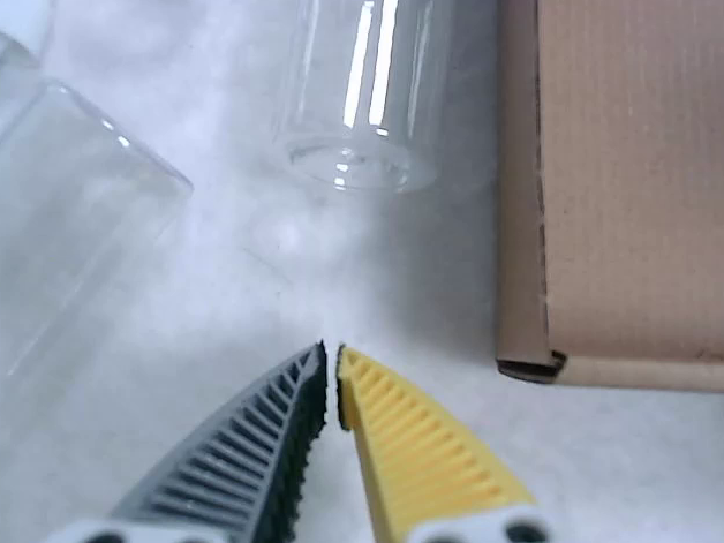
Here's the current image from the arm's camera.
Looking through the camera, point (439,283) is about 0.154 meters away.
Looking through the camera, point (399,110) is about 0.164 meters away.
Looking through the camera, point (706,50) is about 0.160 meters away.
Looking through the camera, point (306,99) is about 0.166 meters away.
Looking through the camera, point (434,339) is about 0.151 meters away.
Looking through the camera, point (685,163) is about 0.154 meters away.
